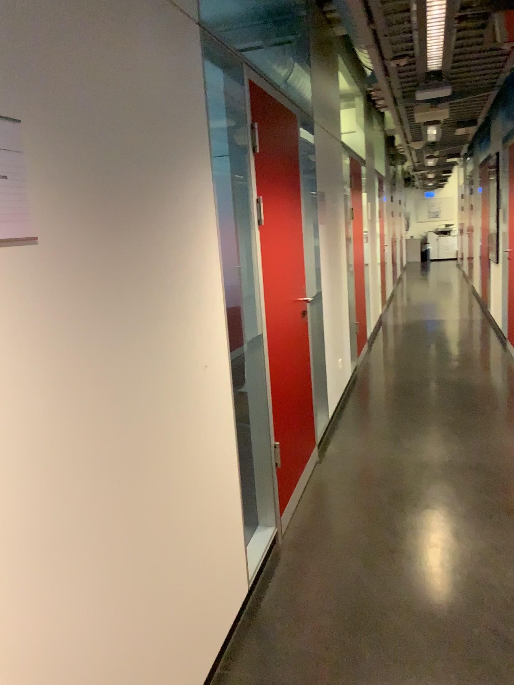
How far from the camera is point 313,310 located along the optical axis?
369 centimetres

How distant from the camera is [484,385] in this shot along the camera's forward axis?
495 centimetres

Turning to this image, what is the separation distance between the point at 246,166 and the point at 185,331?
1.09 m

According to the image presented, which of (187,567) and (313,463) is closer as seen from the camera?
(187,567)

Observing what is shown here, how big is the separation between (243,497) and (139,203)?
1485mm

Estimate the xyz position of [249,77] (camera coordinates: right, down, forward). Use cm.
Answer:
(-3, -114, 253)

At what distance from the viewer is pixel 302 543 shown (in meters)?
2.70

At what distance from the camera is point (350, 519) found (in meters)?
2.88

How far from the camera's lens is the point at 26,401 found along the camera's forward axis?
1.05 m

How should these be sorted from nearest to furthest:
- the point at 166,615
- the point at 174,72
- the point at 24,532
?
the point at 24,532 < the point at 166,615 < the point at 174,72

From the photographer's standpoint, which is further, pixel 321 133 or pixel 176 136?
pixel 321 133

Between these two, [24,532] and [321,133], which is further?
[321,133]

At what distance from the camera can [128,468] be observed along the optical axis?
4.62 feet

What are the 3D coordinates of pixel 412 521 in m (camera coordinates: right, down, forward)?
(0.77, 0.92, 2.81)

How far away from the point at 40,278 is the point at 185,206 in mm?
748

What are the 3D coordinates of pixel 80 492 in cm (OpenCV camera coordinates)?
(-37, 33, 121)

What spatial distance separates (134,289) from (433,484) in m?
2.37

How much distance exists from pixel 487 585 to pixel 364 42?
248 cm

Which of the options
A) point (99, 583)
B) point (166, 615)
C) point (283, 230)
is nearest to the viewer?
point (99, 583)

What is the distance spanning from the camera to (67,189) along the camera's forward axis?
1179 millimetres

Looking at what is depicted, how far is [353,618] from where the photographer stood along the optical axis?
2.15 m

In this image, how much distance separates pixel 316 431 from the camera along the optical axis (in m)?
3.76

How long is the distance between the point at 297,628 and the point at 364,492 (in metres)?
1.15
